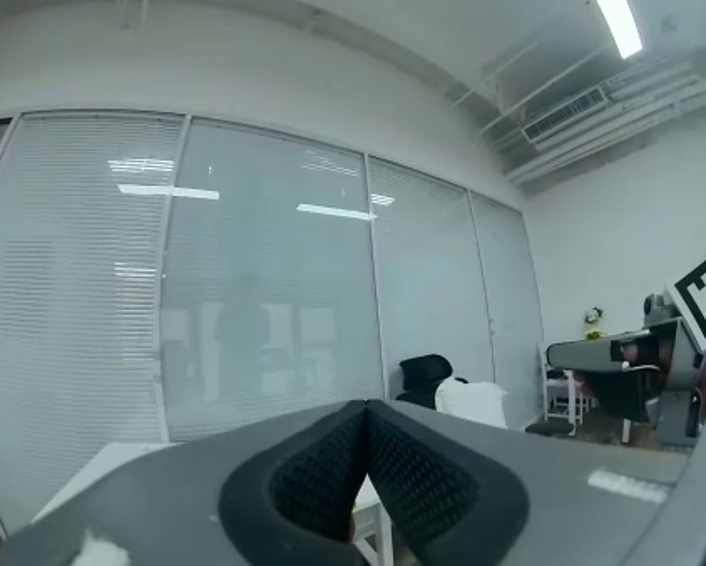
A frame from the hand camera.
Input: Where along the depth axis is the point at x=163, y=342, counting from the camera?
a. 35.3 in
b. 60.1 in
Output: a
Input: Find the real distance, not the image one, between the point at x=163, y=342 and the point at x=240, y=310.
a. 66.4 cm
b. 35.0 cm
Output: b
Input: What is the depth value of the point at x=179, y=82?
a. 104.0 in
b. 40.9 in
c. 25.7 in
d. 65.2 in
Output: b
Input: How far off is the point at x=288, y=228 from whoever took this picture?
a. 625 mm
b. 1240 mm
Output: b
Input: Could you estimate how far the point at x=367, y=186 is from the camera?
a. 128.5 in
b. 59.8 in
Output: b
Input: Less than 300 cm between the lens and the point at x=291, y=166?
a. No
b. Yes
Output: b
